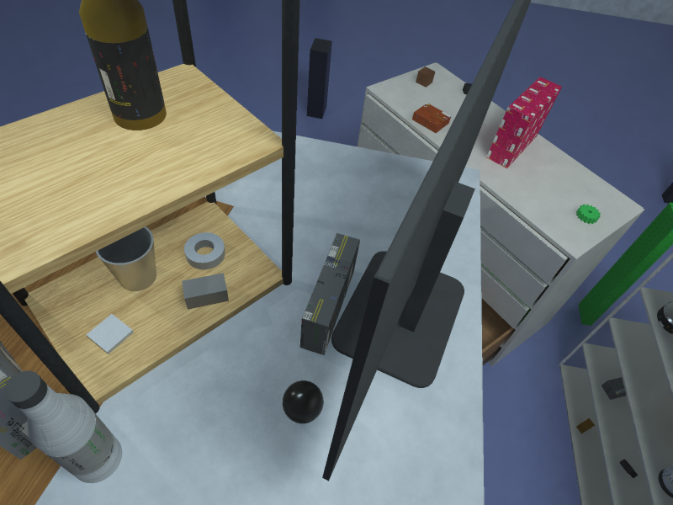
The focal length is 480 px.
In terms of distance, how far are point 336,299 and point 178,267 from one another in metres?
0.283

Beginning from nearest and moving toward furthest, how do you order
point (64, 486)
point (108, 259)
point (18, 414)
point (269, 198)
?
point (18, 414), point (64, 486), point (108, 259), point (269, 198)

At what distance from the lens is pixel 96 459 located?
559mm

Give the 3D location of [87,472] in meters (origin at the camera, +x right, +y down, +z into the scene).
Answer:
(-0.294, 0.260, 0.570)

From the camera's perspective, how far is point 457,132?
12.14 inches

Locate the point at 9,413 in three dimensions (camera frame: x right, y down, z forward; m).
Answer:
(-0.370, 0.183, 0.546)

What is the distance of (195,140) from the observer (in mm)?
579

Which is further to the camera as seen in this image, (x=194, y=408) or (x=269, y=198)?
(x=269, y=198)

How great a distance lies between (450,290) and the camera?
32.46 inches

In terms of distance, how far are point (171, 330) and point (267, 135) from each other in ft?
1.095

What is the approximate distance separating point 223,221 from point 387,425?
0.447 metres

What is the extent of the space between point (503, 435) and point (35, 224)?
4.515ft

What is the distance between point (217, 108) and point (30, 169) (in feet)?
0.737

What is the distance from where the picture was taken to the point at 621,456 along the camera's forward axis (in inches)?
50.15

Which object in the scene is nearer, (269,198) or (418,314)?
(418,314)

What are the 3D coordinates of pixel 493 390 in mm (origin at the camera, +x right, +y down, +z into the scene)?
(497, 439, 1528)

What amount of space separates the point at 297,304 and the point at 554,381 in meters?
1.145

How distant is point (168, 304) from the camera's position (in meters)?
0.753

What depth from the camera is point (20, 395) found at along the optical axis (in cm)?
43.6

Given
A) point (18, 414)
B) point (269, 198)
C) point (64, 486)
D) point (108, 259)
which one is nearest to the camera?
point (18, 414)

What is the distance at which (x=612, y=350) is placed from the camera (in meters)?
1.474

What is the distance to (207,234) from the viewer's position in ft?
2.695
